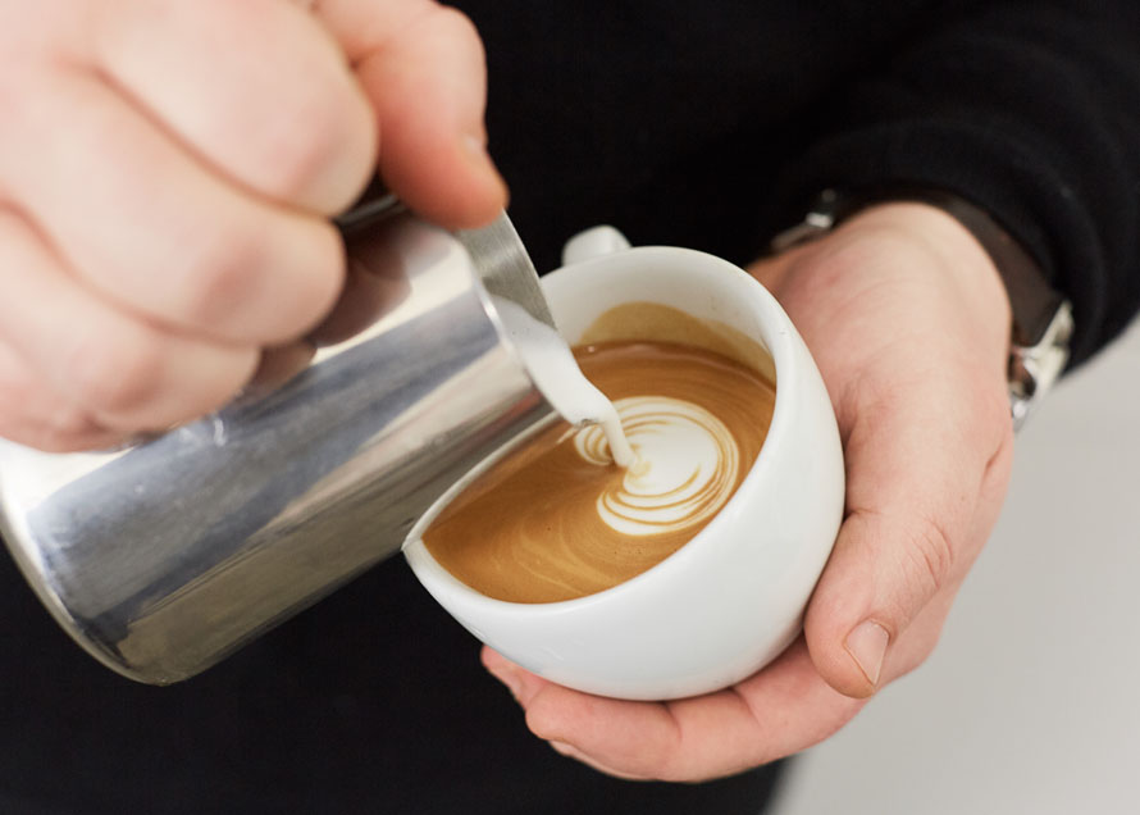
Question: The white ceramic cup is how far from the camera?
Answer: 269 millimeters

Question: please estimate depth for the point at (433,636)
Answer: 395 millimeters

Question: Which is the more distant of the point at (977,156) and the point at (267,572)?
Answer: The point at (977,156)

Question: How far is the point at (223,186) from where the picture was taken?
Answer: 217 millimeters

